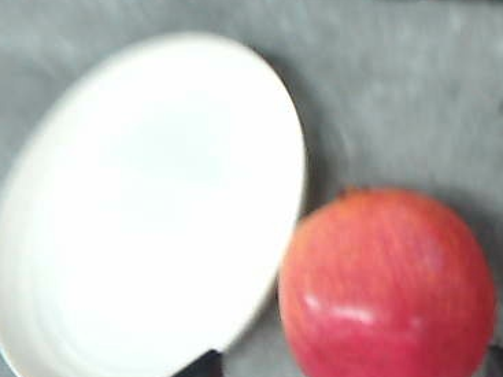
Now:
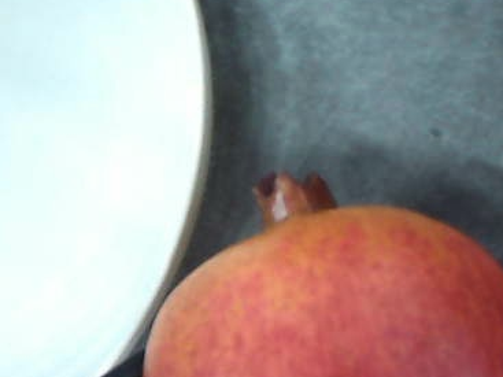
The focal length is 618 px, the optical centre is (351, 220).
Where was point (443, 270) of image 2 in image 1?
[411, 193]
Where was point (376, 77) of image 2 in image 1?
[398, 152]
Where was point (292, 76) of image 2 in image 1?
[352, 158]
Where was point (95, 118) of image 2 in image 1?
[241, 192]
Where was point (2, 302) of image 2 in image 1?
[181, 301]
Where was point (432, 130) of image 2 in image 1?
[430, 174]
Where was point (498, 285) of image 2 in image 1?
[440, 205]
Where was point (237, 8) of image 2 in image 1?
[322, 127]
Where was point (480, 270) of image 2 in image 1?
[431, 198]
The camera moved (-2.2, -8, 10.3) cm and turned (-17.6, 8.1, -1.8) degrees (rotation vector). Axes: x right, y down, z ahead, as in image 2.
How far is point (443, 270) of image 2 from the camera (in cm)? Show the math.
Same point in image 1: (411, 193)
Lens distortion: small
Without the rotation = (411, 193) rotated by (17.6, -8.1, 1.8) degrees = (328, -5)
Parallax in y = -5 - 270 = -275 px
Pixels from centre = -5 - 220 = -225 px
Depth = (focal length * move down - pixels from centre * move ahead) / parallax = (618 * (-8) - (-225) * 10.3) / (-275) = (-4944 - (-2317.5)) / (-275) = -2626.5 / (-275) = 9.6 cm
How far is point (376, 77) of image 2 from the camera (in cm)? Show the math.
Same point in image 1: (398, 152)
Lens distortion: small
Without the rotation = (398, 152) rotated by (17.6, -8.1, 1.8) degrees = (316, -53)
Parallax in y = -53 - 77 = -130 px
Pixels from centre = -53 - 220 = -273 px
Depth = (focal length * move down - pixels from centre * move ahead) / parallax = (618 * (-8) - (-273) * 10.3) / (-130) = (-4944 - (-2811.9)) / (-130) = -2132.1 / (-130) = 16.4 cm
